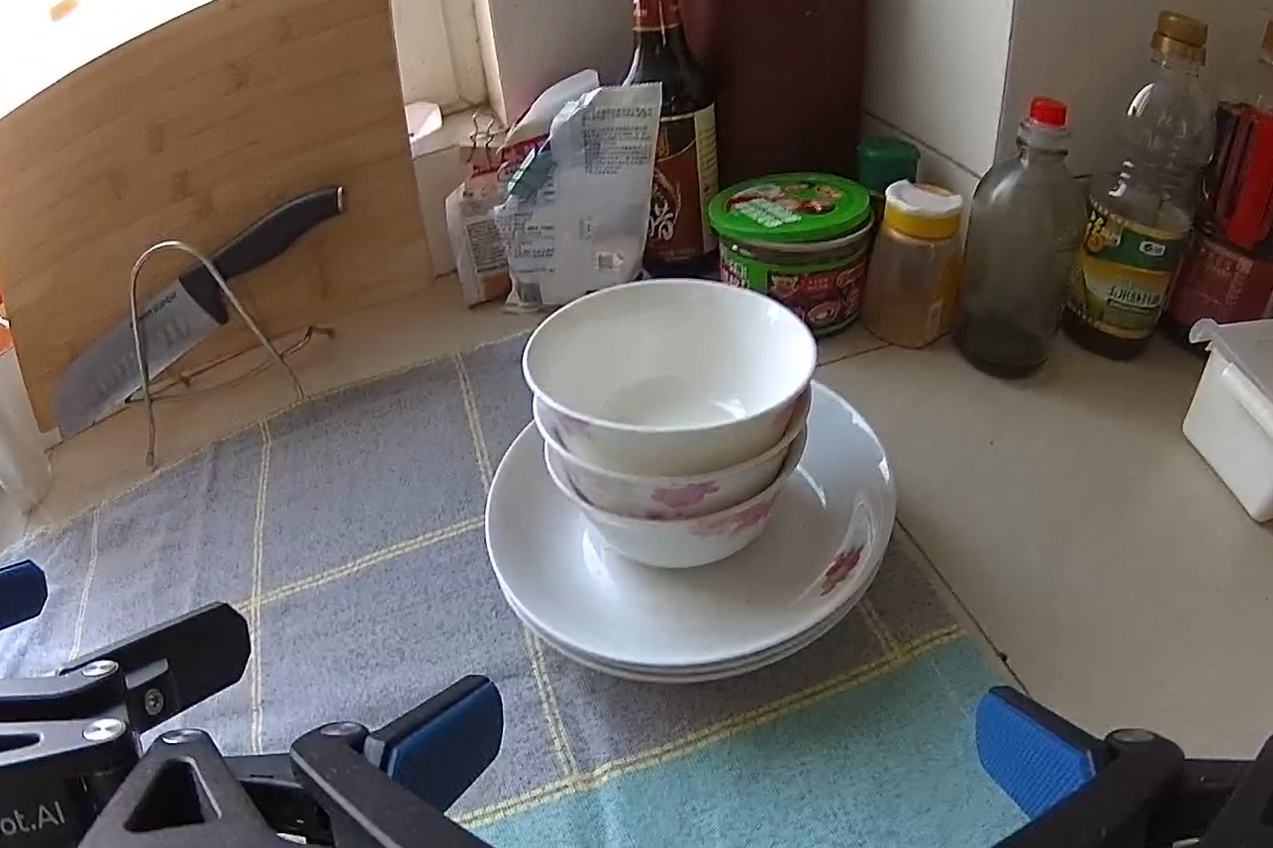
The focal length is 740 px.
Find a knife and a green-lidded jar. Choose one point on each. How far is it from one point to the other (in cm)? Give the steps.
Knife: pixel (186, 310), depth ≈ 36.9 cm
Green-lidded jar: pixel (792, 234), depth ≈ 40.2 cm
Gap in the image plane ≈ 39.6 cm
Depth gap = 40.2 − 36.9 = 3.3 cm
Straight-line distance = √(gap in the image plane² + depth gap²) = √(39.6² + 3.3²) = 39.7 cm
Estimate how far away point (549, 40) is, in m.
0.447
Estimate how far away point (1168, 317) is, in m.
0.457
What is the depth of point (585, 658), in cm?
27.0
